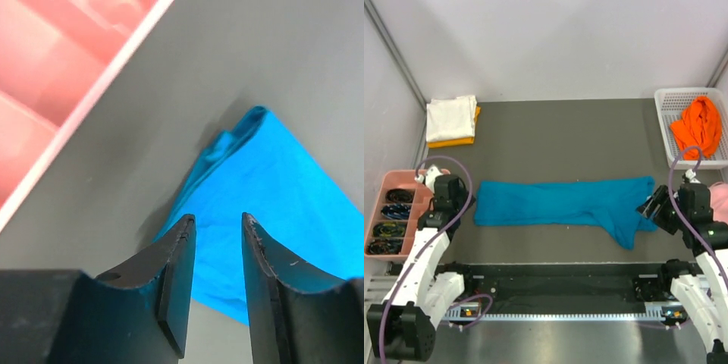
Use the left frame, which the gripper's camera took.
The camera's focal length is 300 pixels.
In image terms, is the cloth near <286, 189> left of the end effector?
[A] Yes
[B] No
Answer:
B
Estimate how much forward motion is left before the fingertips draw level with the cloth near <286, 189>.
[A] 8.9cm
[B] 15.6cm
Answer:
A
